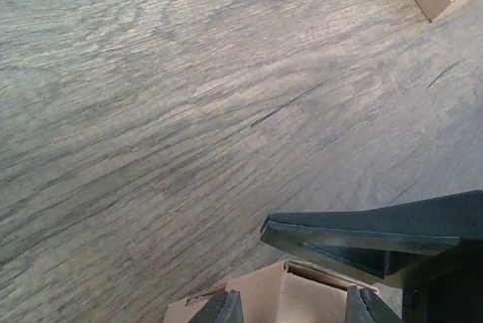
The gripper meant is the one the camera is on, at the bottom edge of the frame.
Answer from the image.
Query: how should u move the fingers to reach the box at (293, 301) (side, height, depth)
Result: left 0 millimeters; up 4 millimeters; back 1 millimeter
